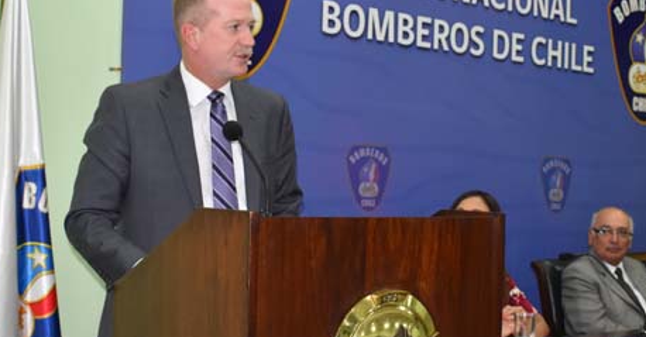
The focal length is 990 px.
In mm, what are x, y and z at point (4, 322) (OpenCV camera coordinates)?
(-875, 423, 2778)

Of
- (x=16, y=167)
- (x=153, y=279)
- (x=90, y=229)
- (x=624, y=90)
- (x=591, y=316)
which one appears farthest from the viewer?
(x=624, y=90)

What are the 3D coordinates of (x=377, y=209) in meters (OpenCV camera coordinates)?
(0.24, 0.18, 4.36)

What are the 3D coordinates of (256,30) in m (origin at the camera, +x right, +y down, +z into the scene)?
(-0.27, -0.55, 3.95)

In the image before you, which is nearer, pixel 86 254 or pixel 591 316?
pixel 86 254

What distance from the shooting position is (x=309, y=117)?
4.11 metres

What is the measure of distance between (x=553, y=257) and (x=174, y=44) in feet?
8.00

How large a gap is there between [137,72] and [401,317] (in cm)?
228

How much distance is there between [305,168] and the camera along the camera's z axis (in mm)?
4096

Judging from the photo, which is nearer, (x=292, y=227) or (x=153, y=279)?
(x=292, y=227)

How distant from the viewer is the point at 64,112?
3464mm

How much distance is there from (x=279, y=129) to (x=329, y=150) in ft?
5.98

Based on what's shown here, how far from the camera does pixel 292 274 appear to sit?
1.45m

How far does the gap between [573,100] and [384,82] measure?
1.36m

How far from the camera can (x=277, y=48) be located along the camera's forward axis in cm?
401

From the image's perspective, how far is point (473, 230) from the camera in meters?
1.69

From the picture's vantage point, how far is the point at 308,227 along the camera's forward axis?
4.81 ft

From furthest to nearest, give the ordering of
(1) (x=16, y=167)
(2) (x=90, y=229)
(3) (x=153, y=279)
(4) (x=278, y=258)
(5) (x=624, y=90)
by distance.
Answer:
(5) (x=624, y=90), (1) (x=16, y=167), (2) (x=90, y=229), (3) (x=153, y=279), (4) (x=278, y=258)

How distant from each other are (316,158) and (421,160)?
62 cm

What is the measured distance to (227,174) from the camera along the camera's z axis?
221cm

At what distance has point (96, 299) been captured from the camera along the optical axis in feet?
11.7

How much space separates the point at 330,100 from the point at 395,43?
19.0 inches

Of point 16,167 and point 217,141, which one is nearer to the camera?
point 217,141
